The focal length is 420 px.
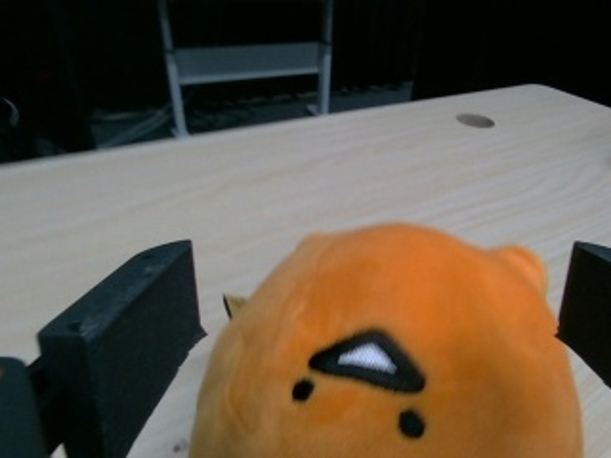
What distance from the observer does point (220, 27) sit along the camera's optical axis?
1992mm

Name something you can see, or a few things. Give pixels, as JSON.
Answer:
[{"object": "toy", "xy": [396, 352]}]

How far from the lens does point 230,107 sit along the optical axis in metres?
2.353

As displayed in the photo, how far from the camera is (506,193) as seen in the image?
0.366 m

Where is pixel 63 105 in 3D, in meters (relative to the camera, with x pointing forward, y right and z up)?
(1.457, -0.804, 0.413)

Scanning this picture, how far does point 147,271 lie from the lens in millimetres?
81

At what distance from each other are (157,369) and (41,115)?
171.4cm

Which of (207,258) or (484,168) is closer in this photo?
(207,258)

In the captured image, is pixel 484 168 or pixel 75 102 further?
pixel 75 102

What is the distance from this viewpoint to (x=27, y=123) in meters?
1.458

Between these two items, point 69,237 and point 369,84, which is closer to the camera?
point 69,237

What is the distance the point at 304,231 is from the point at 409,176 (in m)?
0.134

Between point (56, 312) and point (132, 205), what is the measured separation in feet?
0.363

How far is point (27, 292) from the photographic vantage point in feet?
0.849

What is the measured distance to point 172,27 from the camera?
68.60 inches

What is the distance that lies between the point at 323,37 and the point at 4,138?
1.375 meters

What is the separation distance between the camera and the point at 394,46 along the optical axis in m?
2.382

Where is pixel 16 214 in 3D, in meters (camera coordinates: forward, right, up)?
(0.324, -0.212, 0.011)
